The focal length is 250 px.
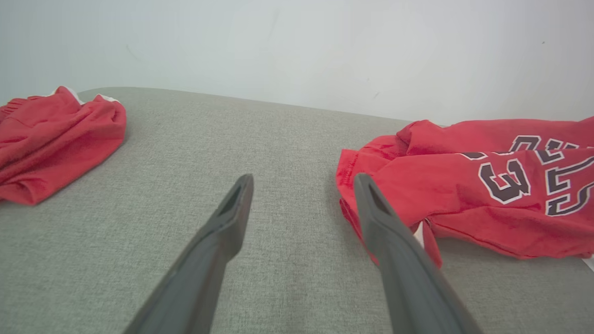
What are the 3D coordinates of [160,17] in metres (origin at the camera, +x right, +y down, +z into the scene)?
(-0.292, -0.321, 0.532)

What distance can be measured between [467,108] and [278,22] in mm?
538

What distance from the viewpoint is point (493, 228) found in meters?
0.213

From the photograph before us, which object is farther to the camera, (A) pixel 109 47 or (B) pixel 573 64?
(B) pixel 573 64

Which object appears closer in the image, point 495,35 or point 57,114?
point 57,114

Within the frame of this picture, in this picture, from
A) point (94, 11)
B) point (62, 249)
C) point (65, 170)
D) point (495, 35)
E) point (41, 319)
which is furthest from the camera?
point (495, 35)

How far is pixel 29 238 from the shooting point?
17.7 cm

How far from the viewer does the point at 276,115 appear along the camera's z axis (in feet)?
1.312

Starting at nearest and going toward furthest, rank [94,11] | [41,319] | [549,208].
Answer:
[41,319] < [549,208] < [94,11]

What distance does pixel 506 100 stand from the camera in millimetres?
654

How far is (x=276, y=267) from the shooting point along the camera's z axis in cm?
18.7

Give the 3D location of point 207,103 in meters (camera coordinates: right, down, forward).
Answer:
(-0.143, -0.101, 0.402)

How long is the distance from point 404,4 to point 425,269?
640mm

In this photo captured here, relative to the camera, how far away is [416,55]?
591 mm

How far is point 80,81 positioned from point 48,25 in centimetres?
12.4

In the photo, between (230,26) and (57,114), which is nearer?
(57,114)

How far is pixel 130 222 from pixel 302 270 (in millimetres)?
145

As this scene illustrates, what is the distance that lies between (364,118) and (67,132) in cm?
40.6

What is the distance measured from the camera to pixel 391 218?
8.2 cm

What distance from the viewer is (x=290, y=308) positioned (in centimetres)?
16.8

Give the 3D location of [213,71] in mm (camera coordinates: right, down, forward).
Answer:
(-197, -225, 591)

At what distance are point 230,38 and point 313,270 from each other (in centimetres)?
54.5

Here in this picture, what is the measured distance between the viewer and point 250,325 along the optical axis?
0.157m
